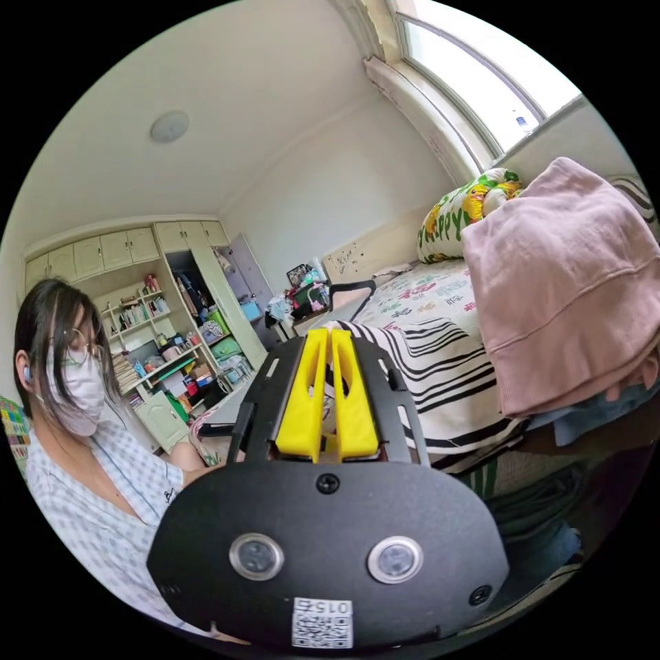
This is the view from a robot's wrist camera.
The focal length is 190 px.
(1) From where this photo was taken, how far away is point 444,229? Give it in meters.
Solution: 1.057 meters
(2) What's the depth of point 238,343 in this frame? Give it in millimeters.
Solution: 2617 millimeters
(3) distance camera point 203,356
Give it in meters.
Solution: 2.217 meters
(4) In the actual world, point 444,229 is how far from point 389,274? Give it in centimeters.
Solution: 78.2 centimeters
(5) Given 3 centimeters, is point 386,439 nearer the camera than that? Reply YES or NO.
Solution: NO
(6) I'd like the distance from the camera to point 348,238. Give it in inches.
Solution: 89.5 inches
